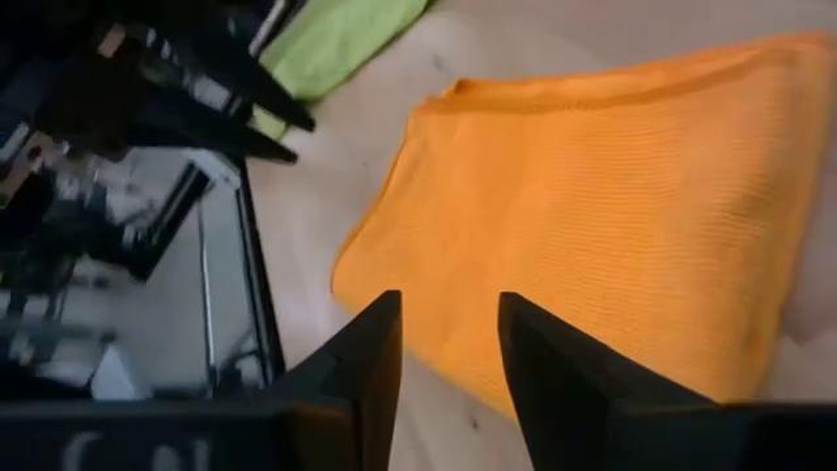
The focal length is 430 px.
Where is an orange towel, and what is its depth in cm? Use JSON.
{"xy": [597, 191], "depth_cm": 18.0}
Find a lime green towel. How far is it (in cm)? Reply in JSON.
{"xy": [338, 32], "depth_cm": 42.0}
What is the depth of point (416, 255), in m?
0.24
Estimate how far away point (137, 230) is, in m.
0.63
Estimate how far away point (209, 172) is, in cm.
50.8
